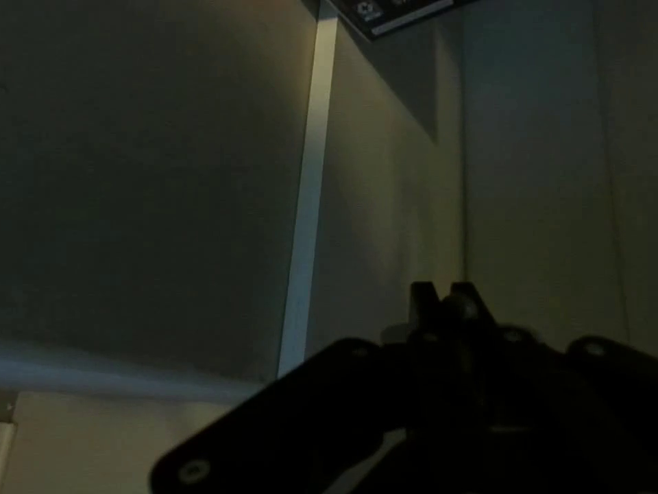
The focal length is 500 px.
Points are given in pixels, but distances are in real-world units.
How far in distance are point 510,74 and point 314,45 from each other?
46.5cm

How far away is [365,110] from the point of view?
0.323m

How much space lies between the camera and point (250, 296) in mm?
219

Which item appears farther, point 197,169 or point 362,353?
point 197,169

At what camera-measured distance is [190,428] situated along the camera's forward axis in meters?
0.716

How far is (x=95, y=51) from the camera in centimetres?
15.5

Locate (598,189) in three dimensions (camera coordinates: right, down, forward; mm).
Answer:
(307, -66, 559)

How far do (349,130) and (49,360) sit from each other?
0.675ft

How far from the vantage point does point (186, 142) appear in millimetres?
188

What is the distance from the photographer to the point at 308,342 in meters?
0.235

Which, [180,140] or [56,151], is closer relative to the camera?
[56,151]

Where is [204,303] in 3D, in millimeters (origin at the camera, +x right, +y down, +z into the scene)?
(-47, 21, 193)

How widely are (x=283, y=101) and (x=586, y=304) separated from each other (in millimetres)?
427

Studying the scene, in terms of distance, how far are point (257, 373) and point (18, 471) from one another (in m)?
0.825

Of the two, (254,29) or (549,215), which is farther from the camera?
(549,215)

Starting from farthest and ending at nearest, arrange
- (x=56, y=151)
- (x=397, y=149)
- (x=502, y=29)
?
(x=502, y=29) → (x=397, y=149) → (x=56, y=151)

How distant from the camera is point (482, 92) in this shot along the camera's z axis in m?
0.675

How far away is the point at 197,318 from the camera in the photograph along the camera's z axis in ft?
0.620

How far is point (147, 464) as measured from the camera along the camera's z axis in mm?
729

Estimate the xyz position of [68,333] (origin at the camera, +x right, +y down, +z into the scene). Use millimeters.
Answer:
(-72, 24, 143)

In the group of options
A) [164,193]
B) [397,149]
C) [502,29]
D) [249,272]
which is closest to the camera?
[164,193]

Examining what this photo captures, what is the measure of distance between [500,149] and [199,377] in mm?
547

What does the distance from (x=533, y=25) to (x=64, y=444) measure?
929 millimetres
